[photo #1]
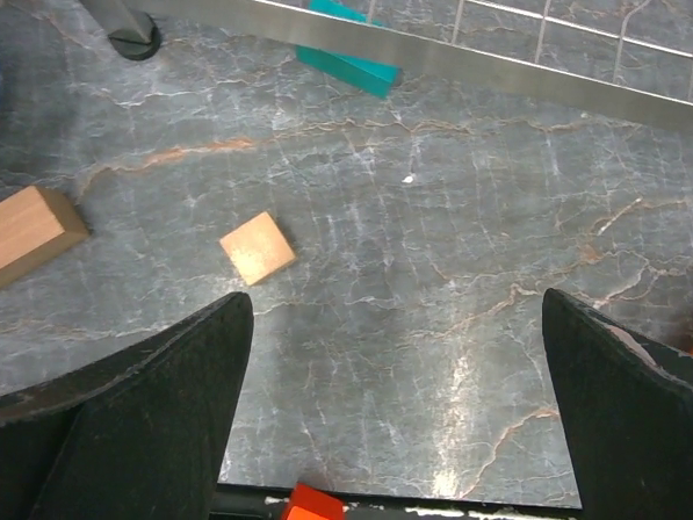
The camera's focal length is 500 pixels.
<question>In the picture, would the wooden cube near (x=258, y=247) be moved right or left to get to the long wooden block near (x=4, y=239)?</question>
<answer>left</answer>
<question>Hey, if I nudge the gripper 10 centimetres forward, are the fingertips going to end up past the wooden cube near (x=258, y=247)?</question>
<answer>Yes.</answer>
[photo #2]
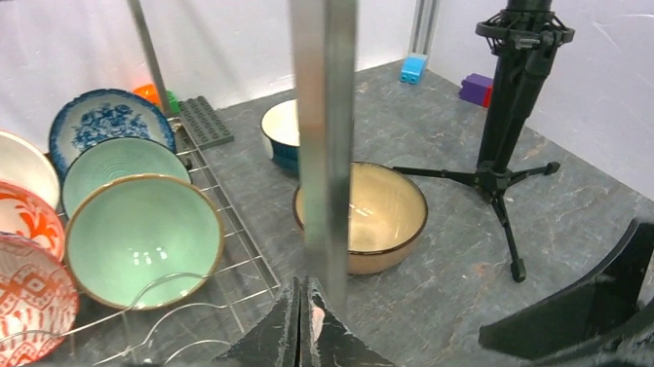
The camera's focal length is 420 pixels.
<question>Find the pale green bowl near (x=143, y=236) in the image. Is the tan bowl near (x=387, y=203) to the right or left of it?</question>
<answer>right</answer>
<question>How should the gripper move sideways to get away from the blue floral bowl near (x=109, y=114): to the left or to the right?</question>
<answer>right</answer>
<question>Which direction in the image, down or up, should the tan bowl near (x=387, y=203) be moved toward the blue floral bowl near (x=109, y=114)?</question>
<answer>up</answer>
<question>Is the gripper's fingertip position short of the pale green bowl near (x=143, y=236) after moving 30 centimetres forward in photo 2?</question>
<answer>No.</answer>
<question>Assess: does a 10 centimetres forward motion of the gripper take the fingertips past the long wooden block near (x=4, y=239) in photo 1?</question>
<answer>Yes.</answer>
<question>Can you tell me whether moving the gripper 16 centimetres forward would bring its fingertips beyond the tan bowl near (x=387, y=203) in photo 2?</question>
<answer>No.</answer>
